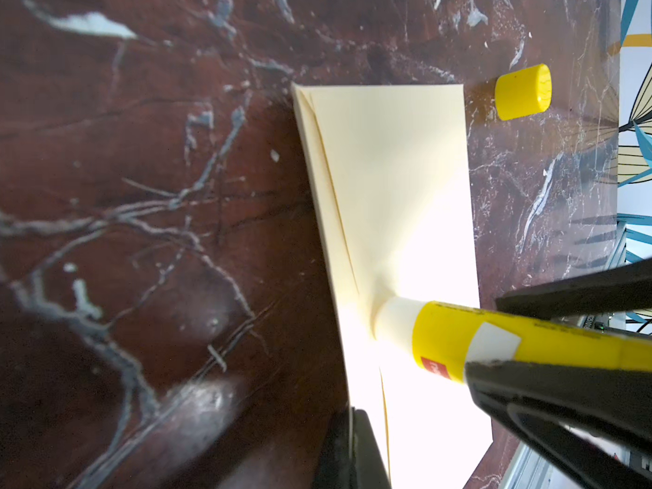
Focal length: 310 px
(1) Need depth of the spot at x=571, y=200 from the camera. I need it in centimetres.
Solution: Maybe 31.4 centimetres.
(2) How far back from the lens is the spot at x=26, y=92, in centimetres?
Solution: I'd estimate 6.6 centimetres.
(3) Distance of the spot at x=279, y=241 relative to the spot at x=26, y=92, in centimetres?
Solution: Estimated: 6.3 centimetres.
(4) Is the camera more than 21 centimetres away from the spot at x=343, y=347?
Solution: No
